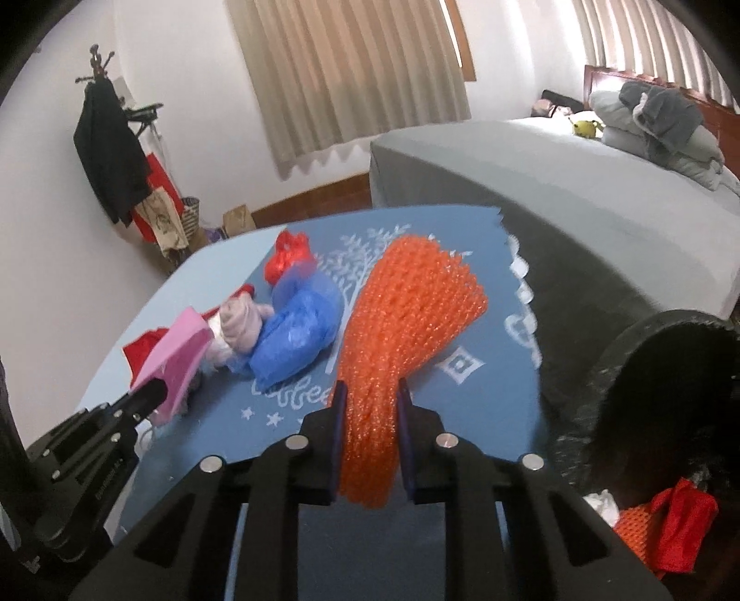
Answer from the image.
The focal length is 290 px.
What depth would a depth sensor at the camera report for pixel column 193, row 265, in mm?
Answer:
Around 472 millimeters.
Between pixel column 508, row 226 and pixel column 169, row 225, what's closest to the camera?
Answer:
Looks like pixel column 508, row 226.
In this image, which is closer: pixel column 497, row 455 or pixel column 217, row 370?
Answer:
That would be pixel column 497, row 455.
Tell me the distance from the viewpoint to pixel column 545, row 425. [mm]
Answer:
I'd estimate 140 millimeters.
Where along the depth axis is pixel column 285, row 410, counting from the camera, in mm?
Answer:
It's roughly 192 millimeters from the lens.
In the actual world, pixel column 217, row 370 is how far from pixel column 169, row 225, in mm?
Answer:
Straight line: 1363 millimeters.
